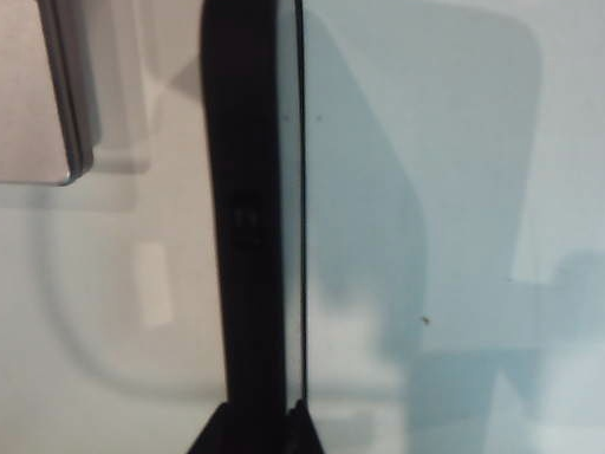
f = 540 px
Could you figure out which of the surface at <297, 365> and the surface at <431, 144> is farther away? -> The surface at <297, 365>.
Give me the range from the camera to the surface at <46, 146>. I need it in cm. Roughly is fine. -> Approximately 14 cm.
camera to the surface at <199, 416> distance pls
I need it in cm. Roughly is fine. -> Approximately 19 cm.
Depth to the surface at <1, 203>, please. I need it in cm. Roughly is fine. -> Approximately 16 cm.
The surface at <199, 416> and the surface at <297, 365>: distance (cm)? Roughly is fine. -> Approximately 4 cm.
